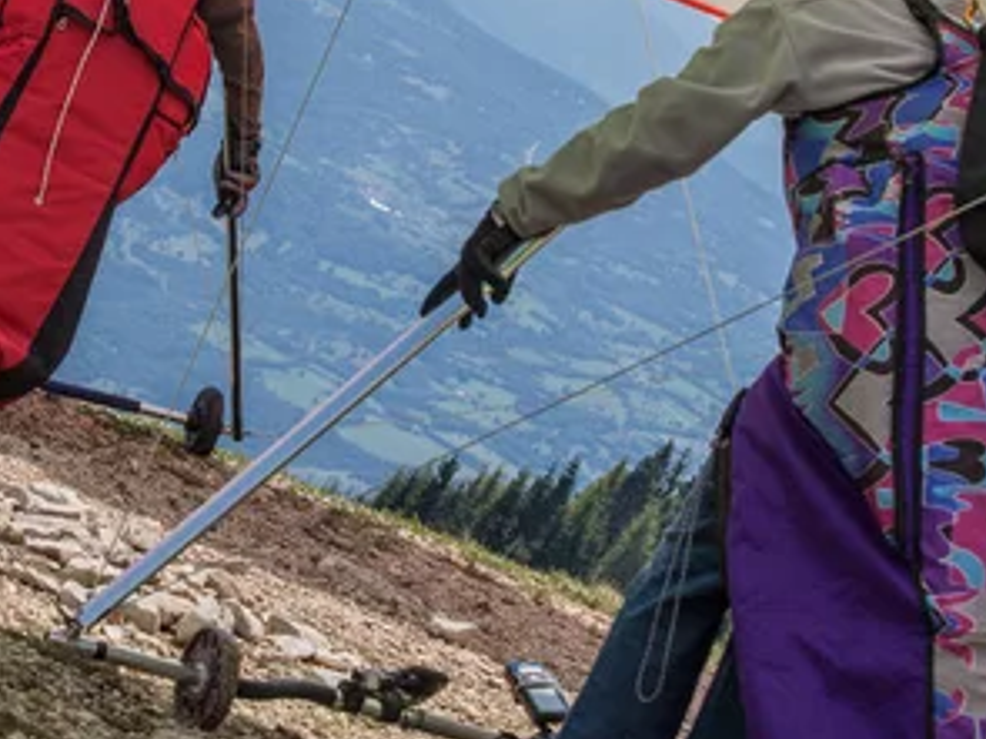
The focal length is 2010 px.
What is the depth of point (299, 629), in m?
5.21
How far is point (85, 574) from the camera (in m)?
4.92
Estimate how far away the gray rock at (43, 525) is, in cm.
516.0
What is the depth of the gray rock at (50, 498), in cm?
546.9
